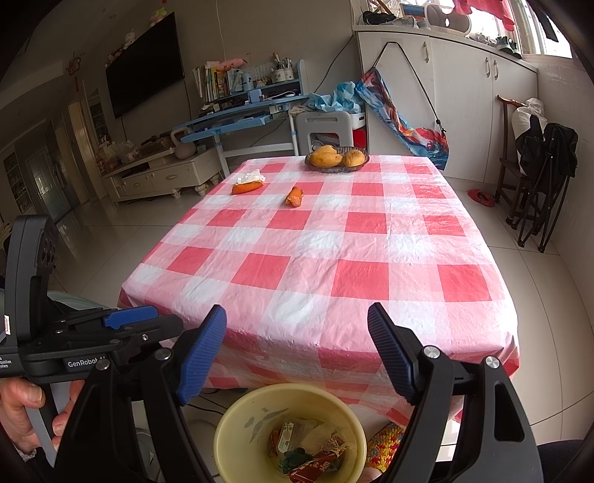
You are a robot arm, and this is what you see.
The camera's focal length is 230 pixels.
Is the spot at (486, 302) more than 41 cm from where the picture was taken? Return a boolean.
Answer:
False
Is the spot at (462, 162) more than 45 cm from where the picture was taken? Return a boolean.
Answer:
True
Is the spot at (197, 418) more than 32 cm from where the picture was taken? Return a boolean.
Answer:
True
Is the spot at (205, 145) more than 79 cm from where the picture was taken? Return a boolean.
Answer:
True
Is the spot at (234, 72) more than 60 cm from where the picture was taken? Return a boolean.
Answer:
True
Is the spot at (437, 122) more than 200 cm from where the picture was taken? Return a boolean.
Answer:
False
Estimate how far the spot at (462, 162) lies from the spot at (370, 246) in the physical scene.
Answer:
Around 131.5 cm.
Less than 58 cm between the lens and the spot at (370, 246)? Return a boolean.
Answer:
True
